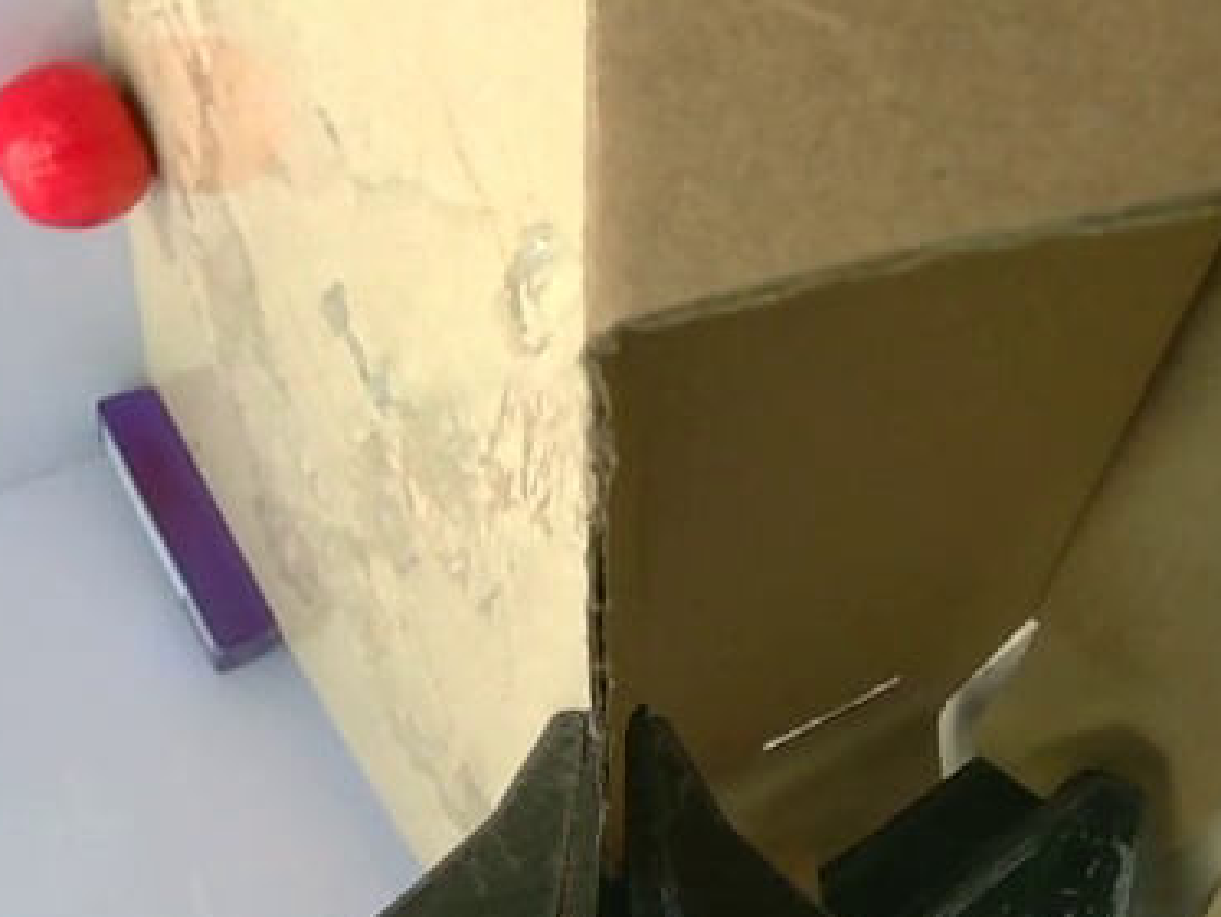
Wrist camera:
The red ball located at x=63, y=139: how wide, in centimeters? 6.7 centimeters.
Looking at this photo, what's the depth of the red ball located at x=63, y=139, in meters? 0.598 meters.
